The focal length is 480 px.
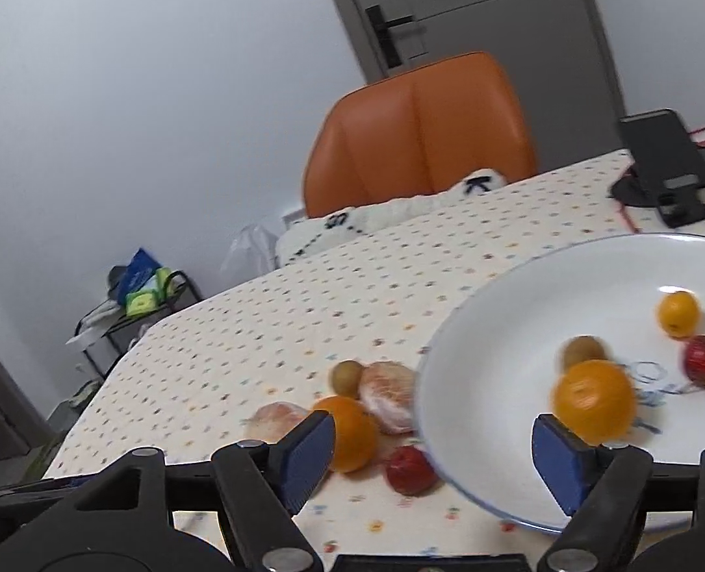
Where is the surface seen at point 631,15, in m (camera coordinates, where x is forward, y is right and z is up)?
(1.154, 0.827, 0.869)

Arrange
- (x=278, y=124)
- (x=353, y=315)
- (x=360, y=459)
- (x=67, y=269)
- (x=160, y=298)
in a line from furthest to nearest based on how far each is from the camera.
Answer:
(x=67, y=269), (x=160, y=298), (x=278, y=124), (x=353, y=315), (x=360, y=459)

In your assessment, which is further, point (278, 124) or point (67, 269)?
point (67, 269)

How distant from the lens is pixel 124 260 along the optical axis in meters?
2.043

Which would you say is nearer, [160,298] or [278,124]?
[278,124]

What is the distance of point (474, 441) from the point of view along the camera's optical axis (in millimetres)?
212

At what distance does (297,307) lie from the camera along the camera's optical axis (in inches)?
19.23

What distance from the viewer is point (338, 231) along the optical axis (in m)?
0.857

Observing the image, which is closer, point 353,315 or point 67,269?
point 353,315

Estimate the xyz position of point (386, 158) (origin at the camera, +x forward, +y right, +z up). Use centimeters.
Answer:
(89.9, 6.0, 24.1)

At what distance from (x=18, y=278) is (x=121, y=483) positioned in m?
2.732

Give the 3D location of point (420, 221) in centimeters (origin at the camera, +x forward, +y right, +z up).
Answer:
(55.8, 7.8, 7.5)

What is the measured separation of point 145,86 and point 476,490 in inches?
77.54

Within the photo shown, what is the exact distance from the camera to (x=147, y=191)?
1.893 metres

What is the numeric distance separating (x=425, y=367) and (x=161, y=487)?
0.184 m

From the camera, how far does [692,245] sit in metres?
0.230

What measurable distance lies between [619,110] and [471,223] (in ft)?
4.820

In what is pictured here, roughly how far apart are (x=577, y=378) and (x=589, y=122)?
1725 mm

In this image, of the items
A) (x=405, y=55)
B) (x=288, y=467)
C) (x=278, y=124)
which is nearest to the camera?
(x=288, y=467)

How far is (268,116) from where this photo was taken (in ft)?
5.650

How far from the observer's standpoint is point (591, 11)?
4.553 ft

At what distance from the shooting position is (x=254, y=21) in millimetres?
1564

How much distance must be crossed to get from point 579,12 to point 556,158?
57.8 cm
